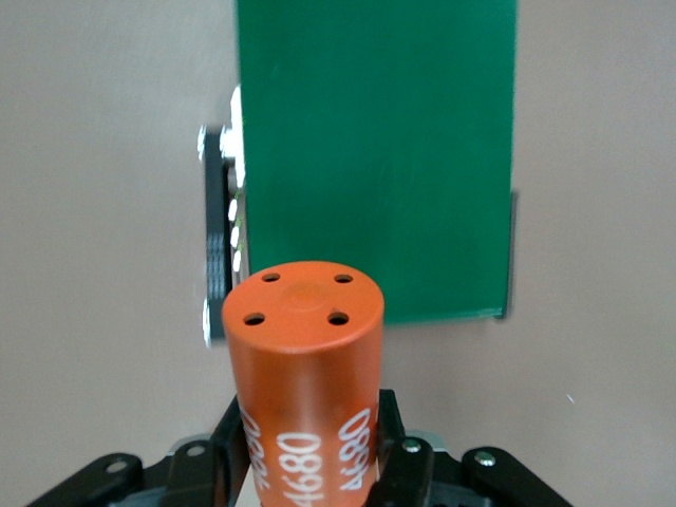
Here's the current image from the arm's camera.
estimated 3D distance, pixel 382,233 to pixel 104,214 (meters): 0.188
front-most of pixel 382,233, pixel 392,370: pixel 382,233
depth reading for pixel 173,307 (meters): 0.289
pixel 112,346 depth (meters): 0.288
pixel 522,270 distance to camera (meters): 0.318
